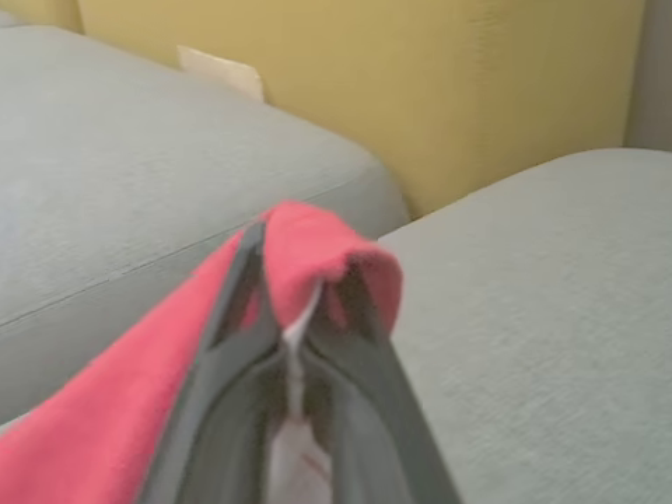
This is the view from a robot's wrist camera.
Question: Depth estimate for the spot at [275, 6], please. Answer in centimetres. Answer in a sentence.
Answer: The estimated depth of the spot at [275, 6] from the camera is 87 centimetres.

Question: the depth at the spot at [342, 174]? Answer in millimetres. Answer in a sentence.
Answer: The distance between the lens and the spot at [342, 174] is 710 millimetres.

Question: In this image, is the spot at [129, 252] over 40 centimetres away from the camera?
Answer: yep

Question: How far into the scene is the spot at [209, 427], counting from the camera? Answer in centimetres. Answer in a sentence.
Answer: The z-distance from the camera to the spot at [209, 427] is 7 centimetres.

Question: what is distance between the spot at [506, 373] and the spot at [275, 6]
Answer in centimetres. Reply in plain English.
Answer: Straight-line distance, the spot at [506, 373] to the spot at [275, 6]: 66 centimetres.

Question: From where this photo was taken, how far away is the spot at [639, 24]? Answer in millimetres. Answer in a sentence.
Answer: Measured from the camera, the spot at [639, 24] is 805 millimetres away.

